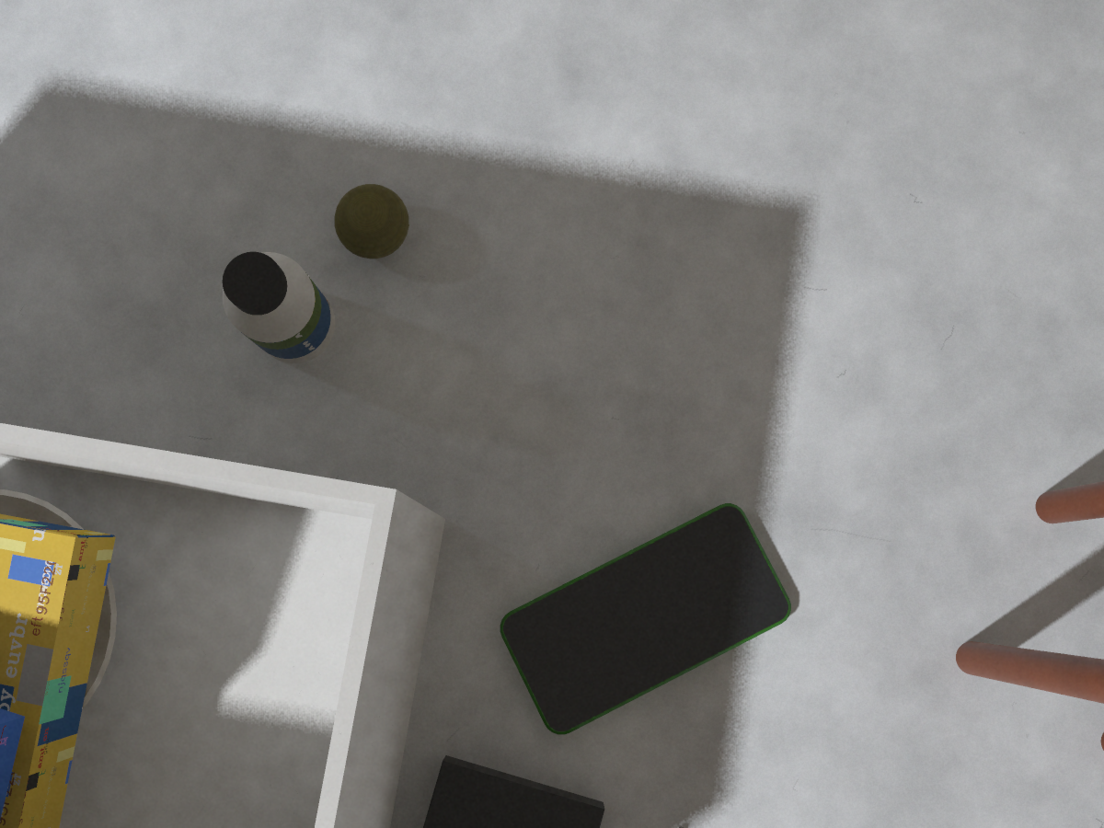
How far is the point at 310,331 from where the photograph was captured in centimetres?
66.4

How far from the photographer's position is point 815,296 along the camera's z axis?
71.5 centimetres

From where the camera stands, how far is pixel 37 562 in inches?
23.23

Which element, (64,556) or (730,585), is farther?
(730,585)

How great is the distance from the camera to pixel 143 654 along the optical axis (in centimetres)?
68.3

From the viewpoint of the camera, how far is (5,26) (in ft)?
2.424

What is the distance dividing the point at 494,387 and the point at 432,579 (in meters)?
0.116

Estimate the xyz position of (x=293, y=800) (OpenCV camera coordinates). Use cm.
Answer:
(-14.4, 21.5, 67.2)

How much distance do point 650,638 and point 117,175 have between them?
41.7 centimetres

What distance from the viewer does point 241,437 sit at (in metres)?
0.704

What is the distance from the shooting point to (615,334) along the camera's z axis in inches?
28.02

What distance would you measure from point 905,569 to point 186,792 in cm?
42.3

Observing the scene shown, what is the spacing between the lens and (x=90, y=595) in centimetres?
61.2

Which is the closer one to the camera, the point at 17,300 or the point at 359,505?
the point at 359,505

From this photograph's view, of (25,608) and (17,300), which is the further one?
(17,300)

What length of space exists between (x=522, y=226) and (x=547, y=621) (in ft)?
0.761

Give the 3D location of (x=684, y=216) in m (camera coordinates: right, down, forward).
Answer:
(0.079, -0.118, 0.722)

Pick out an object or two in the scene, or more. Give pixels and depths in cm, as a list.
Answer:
- phone (645, 618): 68.1 cm
